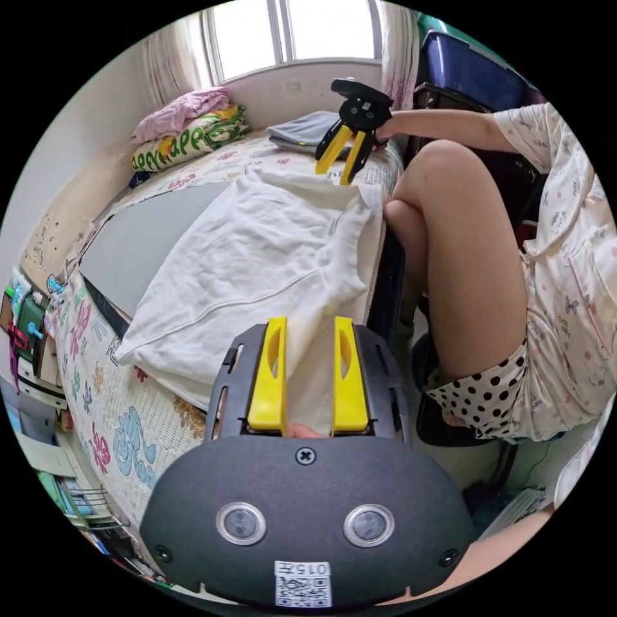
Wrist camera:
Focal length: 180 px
[request] In terms of depth, which comes first from the camera: the spot at pixel (261, 171) or the spot at pixel (178, 373)?
[reply] spot at pixel (178, 373)
[request] The white long sleeve at (256, 256) is how far from the camera? [meters] Digits only.
[reply] 0.287
[request] What's farther from the viewpoint: the spot at pixel (189, 358) or the spot at pixel (177, 266)?
[reply] spot at pixel (177, 266)
[request] Compute the norm of the vector from the spot at pixel (285, 270) to the white long sleeve at (256, 256). [meters] Digits only.
[reply] 0.061
[request] In this picture, how far from the camera is the spot at pixel (263, 265)? [meters] Digits only.
[reply] 0.278
[request] Where along the depth axis is the spot at pixel (358, 184), counting from the camera? [meters] Digits only.
[reply] 0.389
